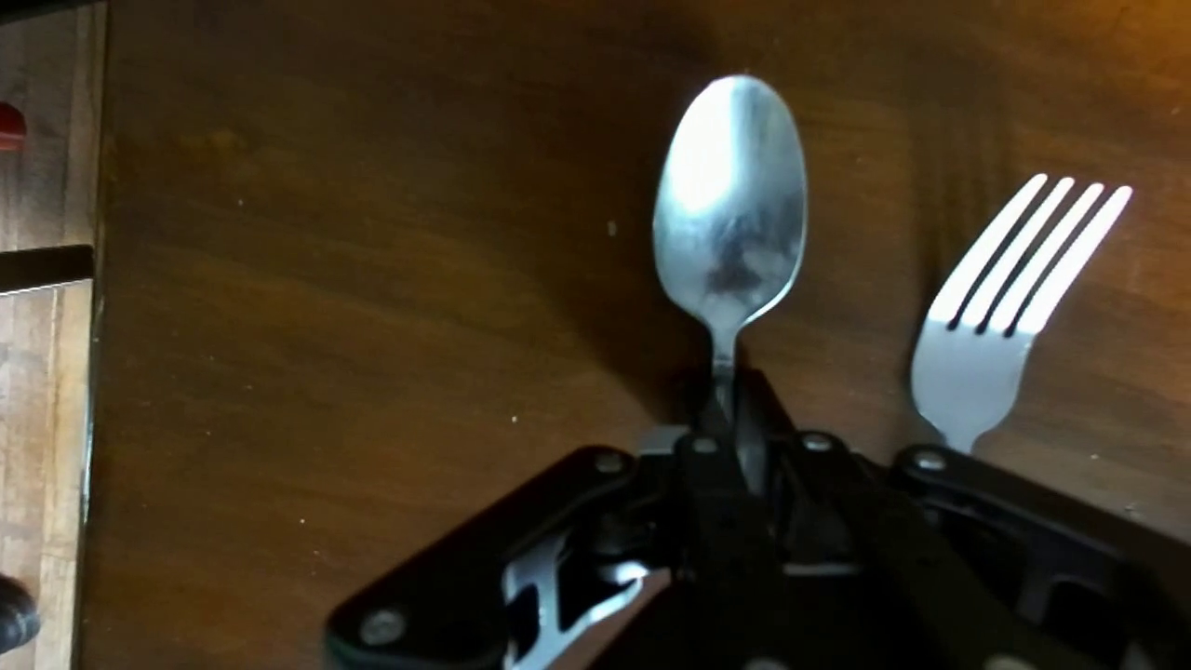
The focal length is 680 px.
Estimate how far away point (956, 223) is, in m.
0.16
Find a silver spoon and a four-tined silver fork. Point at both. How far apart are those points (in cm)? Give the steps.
Silver spoon: at (729, 196), depth ≈ 15.4 cm
Four-tined silver fork: at (983, 345), depth ≈ 16.7 cm
Offset across the image ≈ 7.3 cm
Depth offset = 16.7 - 15.4 = 1.3 cm
Total distance = √(offset across the image² + depth offset²) = √(7.3² + 1.3²) = 7.4 cm
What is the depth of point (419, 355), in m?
0.17
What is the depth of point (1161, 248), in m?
0.16
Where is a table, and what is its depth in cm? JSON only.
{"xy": [373, 392], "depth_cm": 17.3}
